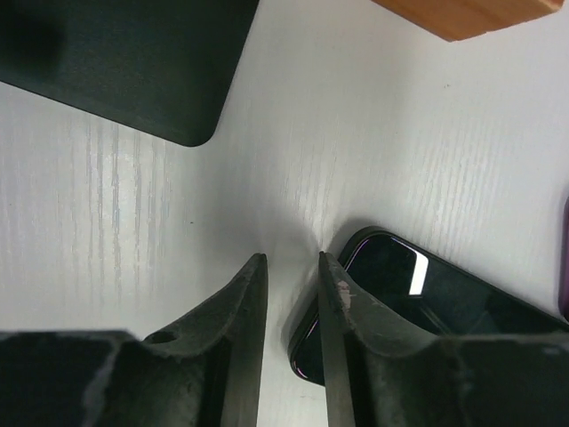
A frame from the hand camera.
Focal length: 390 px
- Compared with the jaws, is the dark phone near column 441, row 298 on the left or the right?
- right
